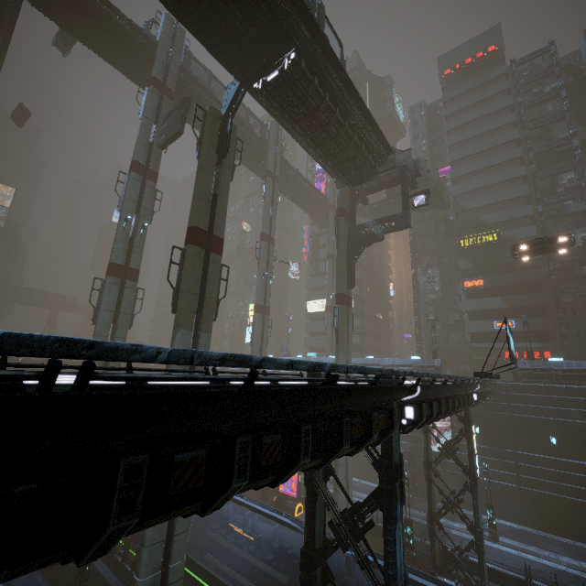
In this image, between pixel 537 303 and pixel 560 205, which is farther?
pixel 560 205

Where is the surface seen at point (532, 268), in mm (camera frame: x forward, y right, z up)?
(37094, 30313, 3072)

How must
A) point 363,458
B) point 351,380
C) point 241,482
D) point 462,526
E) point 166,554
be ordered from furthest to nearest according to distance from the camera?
point 363,458 → point 462,526 → point 166,554 → point 351,380 → point 241,482

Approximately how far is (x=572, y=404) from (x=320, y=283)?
132ft

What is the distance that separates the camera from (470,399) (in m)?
16.6

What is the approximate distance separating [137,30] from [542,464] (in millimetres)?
53510

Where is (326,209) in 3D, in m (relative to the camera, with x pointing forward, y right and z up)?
(52.06, 5.94, 14.89)

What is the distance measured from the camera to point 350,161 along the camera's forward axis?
22.7 metres

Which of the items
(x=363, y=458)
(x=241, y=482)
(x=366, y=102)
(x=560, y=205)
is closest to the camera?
(x=241, y=482)

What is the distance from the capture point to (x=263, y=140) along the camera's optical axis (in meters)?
39.8

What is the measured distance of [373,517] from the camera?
23.0 m

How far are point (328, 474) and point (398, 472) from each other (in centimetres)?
257

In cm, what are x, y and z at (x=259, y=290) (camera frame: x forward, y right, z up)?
(3409, -389, 27)

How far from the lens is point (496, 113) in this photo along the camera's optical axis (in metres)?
44.2

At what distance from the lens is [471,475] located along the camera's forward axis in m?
17.6

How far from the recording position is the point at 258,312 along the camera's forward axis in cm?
3344

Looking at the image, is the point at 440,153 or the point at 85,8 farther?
the point at 440,153

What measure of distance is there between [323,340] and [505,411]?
31395 millimetres

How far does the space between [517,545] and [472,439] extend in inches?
475

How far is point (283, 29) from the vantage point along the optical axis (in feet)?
50.3

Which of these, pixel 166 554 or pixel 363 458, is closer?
pixel 166 554

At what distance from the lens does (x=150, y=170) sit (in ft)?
82.6

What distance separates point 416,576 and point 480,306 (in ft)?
120
